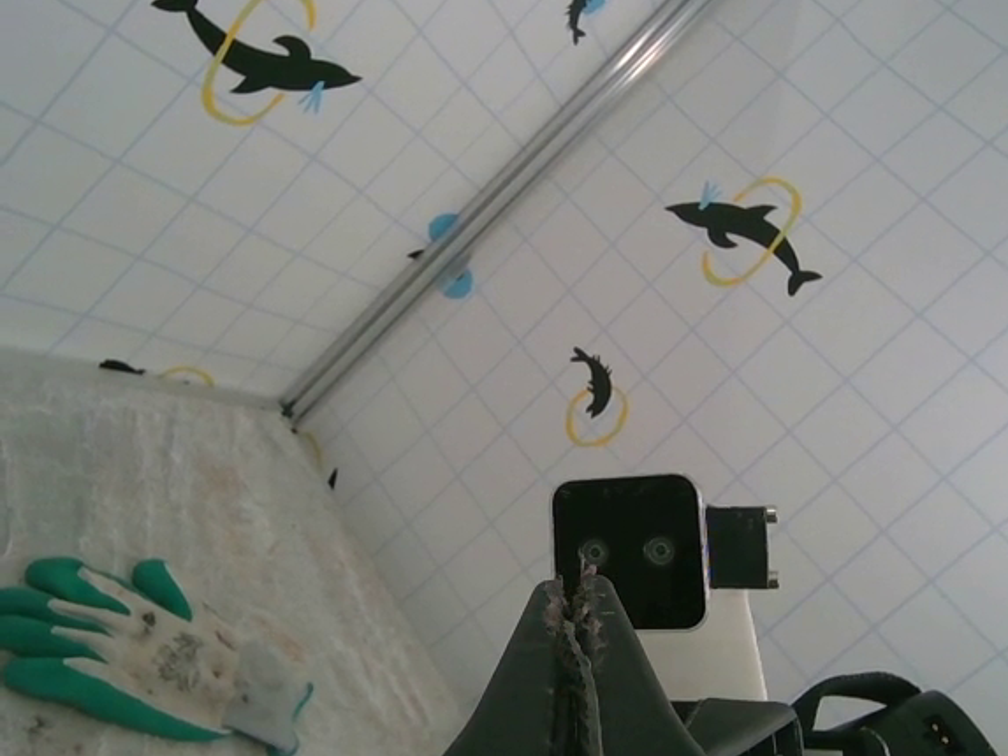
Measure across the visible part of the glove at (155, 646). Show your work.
True span: about 11.0 cm
Edges: (132, 729), (174, 578)
Span in pixels = sqrt((174 - 132)^2 + (729 - 578)^2) = 157 px
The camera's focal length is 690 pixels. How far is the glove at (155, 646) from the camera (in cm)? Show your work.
Distance from the camera = focal length * true span / span in pixels = 690 * 11.0 / 157 = 48.3 cm
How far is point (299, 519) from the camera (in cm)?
73.3
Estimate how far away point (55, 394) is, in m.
0.591
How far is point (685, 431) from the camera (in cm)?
76.2
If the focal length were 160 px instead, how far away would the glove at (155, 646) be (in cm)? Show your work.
Distance from the camera = focal length * true span / span in pixels = 160 * 11.0 / 157 = 11.2 cm
